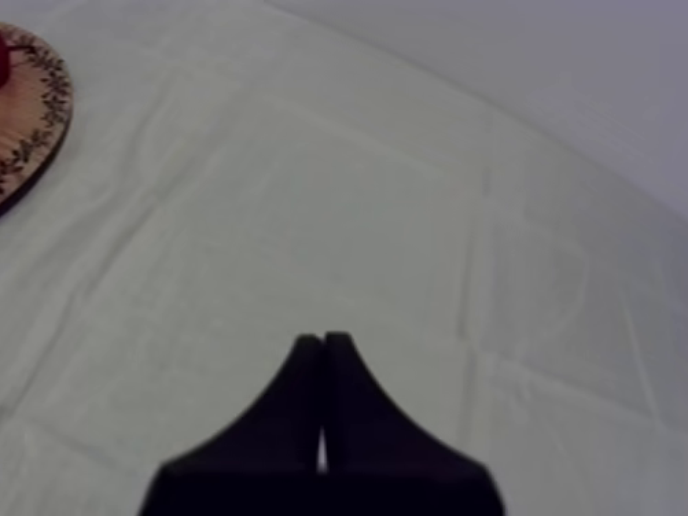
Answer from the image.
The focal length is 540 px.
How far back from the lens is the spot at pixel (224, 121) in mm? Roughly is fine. 439 mm.
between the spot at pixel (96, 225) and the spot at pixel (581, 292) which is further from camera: The spot at pixel (581, 292).
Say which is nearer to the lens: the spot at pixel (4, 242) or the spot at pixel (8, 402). The spot at pixel (8, 402).
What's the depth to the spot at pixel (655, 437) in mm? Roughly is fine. 332 mm.
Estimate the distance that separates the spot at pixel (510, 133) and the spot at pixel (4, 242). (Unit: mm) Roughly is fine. 506 mm.
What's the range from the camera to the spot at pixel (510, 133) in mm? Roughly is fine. 568 mm.
